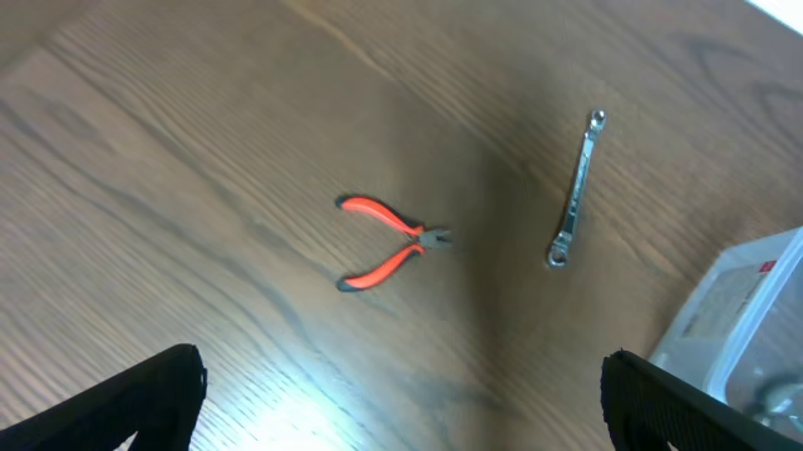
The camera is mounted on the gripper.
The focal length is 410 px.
The container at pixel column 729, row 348: still ahead of the fingertips after they advance 200 millimeters in the direction they face?
A. No
B. Yes
A. No
Which direction and how far sideways to align the fingertips with the container?
A. right: 222 millimeters
B. left: 222 millimeters
A. right: 222 millimeters
Could you work out how far sideways the hand needs to shift to line up with the wrench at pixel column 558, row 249?
A. left: 143 millimeters
B. right: 143 millimeters
B. right: 143 millimeters
What's the approach distance from the fingertips to the wrench?
A. 259 millimeters
B. 462 millimeters
C. 826 millimeters
A. 259 millimeters
